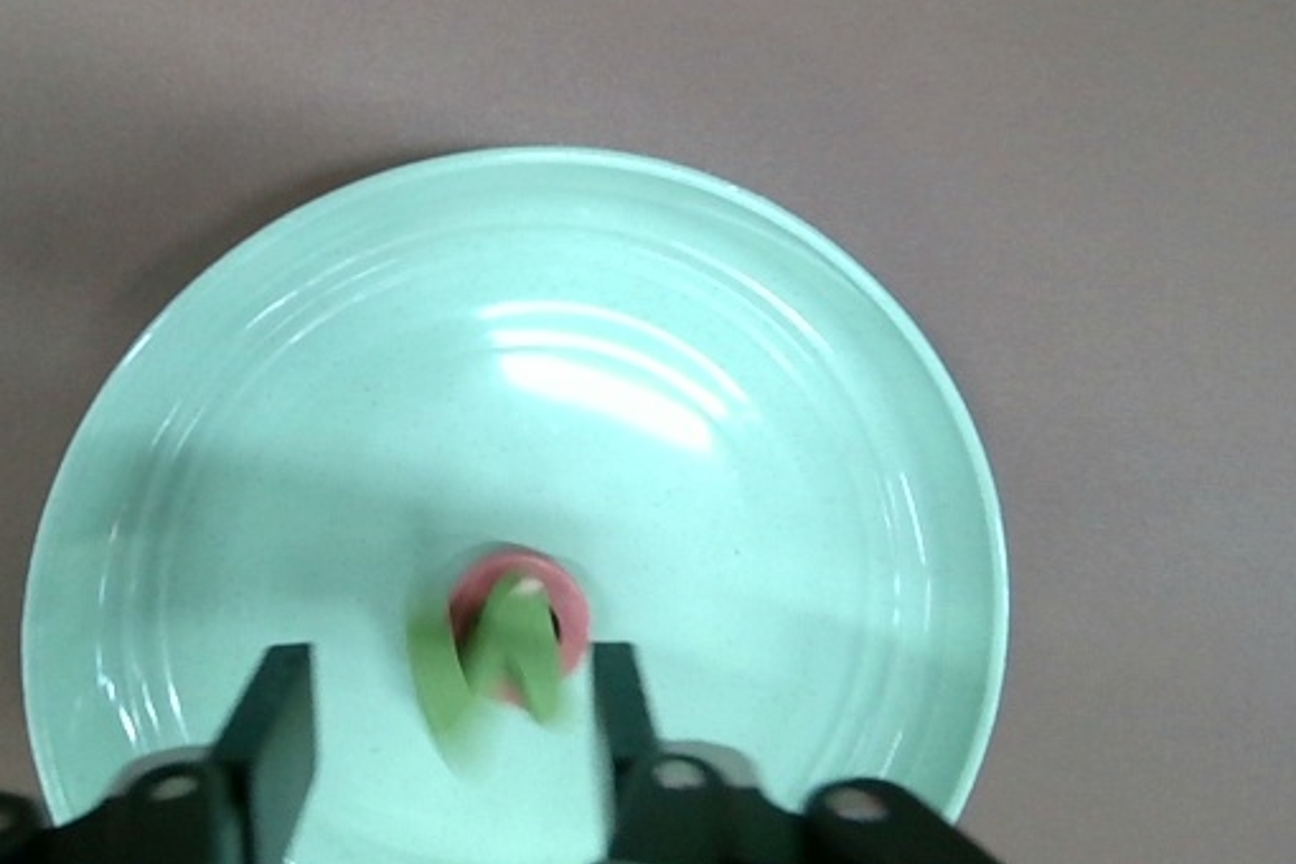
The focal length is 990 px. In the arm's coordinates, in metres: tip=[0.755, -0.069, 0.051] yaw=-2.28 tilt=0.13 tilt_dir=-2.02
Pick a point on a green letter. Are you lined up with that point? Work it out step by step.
Green letter: pixel (504, 656)
Going straight down, the gripper lands at: (434, 598)
Error right in the image ≈ 0.014 m
Error up in the image ≈ -0.012 m
Image right, in the arm's axes = (cos(yaw), sin(yaw)) = (cos(-2.28), sin(-2.28)) = (-0.651, -0.759)
Image up, in the arm's axes = (-sin(yaw), cos(yaw)) = (0.759, -0.651)
Move = error right × image right + error up × image up = 0.014 × (-0.651, -0.759) + (-0.012) × (0.759, -0.651) = (-0.018, -0.003) m
Goal = tip + move = (0.755, -0.069) + (-0.018, -0.003) = (0.737, -0.072) m
Distance to move = √((-0.018)² + (-0.003)²) = 0.018 m
Lined up (within 0.02 m)? 0.018 < 0.02, so yes
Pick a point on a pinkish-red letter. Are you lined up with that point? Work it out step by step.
Pinkish-red letter: pixel (557, 593)
Going straight down, the gripper lands at: (434, 598)
Error right in the image ≈ 0.026 m
Error up in the image ≈ 0.000 m
Image right, in the arm's axes = (cos(yaw), sin(yaw)) = (cos(-2.28), sin(-2.28)) = (-0.651, -0.759)
Image up, in the arm's axes = (-sin(yaw), cos(yaw)) = (0.759, -0.651)
Move = error right × image right + error up × image up = 0.026 × (-0.651, -0.759) + 0.000 × (0.759, -0.651) = (-0.017, -0.020) m
Goal = tip + move = (0.755, -0.069) + (-0.017, -0.020) = (0.738, -0.089) m
Distance to move = √((-0.017)² + (-0.020)²) = 0.026 m
Lined up (within 0.02 m)? 0.026 ≥ 0.02, so no
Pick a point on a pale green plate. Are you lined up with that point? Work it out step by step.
Pale green plate: pixel (204, 458)
Going straight down, the gripper lands at: (434, 598)
Error right in the image ≈ -0.045 m
Error up in the image ≈ 0.033 m
Image right, in the arm's axes = (cos(yaw), sin(yaw)) = (cos(-2.28), sin(-2.28)) = (-0.651, -0.759)
Image up, in the arm's axes = (-sin(yaw), cos(yaw)) = (0.759, -0.651)
Move = error right × image right + error up × image up = -0.045 × (-0.651, -0.759) + 0.033 × (0.759, -0.651) = (0.054, 0.013) m
Goal = tip + move = (0.755, -0.069) + (0.054, 0.013) = (0.809, -0.056) m
Distance to move = √(0.054² + 0.013²) = 0.056 m
Lined up (within 0.02 m)? 0.056 ≥ 0.02, so no
